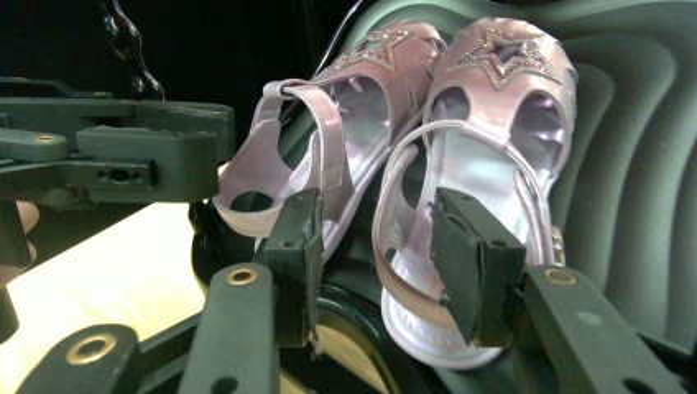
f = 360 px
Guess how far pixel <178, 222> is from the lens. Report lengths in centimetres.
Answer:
Approximately 43.3 centimetres.
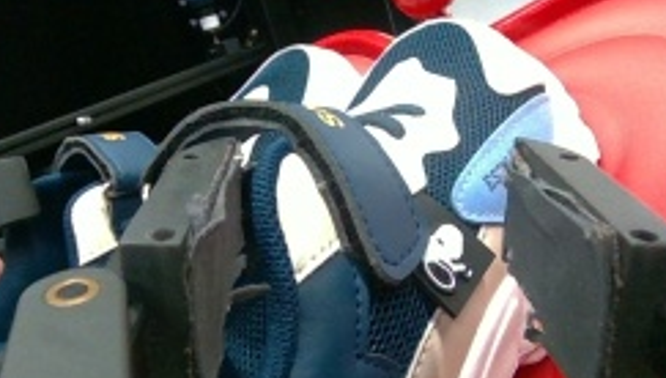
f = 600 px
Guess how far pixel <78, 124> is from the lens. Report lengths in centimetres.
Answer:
Approximately 114.4 centimetres.
